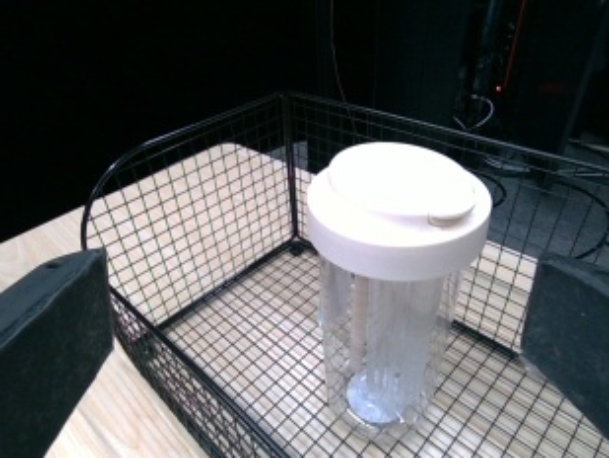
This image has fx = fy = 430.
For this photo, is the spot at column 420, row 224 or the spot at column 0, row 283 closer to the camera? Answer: spot at column 420, row 224
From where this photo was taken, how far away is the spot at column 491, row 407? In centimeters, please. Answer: 30.0
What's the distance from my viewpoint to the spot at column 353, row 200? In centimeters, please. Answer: 18.6
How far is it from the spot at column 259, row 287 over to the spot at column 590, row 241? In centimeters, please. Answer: 148.9
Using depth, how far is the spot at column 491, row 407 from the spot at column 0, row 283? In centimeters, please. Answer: 47.0
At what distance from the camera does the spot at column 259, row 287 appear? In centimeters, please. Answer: 40.8
